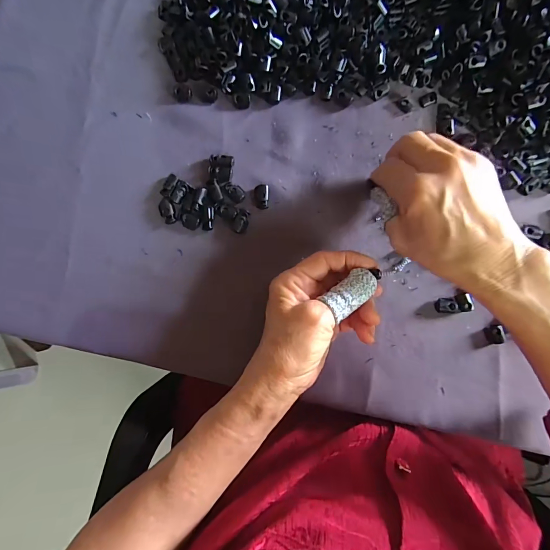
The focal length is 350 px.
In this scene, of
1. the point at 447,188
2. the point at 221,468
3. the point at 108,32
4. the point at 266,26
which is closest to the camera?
the point at 447,188

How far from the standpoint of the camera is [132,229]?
0.308 m

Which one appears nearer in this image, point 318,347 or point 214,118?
point 318,347

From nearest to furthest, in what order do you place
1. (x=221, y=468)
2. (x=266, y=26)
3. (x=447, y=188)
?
(x=447, y=188) < (x=221, y=468) < (x=266, y=26)

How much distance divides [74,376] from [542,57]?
1091 millimetres

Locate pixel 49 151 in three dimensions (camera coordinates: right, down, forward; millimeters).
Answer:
(-204, -112, 312)

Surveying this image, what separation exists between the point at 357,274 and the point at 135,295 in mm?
187

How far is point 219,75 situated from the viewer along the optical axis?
301mm

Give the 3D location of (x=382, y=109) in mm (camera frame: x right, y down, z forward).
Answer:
(95, -146, 306)

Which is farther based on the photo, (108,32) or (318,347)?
(108,32)

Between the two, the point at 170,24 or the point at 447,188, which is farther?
the point at 170,24

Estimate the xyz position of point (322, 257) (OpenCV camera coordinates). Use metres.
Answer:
(0.036, -0.013, 0.258)

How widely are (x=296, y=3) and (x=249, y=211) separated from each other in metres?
0.182

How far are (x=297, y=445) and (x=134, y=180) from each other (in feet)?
0.894

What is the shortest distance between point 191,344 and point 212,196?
12.8cm

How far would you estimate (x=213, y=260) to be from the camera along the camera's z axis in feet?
0.986

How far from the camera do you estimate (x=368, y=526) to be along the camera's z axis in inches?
8.72

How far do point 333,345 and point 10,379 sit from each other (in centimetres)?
81.7

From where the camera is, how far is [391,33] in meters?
0.308

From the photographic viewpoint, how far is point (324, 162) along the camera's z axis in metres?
0.305

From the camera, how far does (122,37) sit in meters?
0.326

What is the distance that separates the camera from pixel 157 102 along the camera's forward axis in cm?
31.6

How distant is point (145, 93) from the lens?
0.317 meters
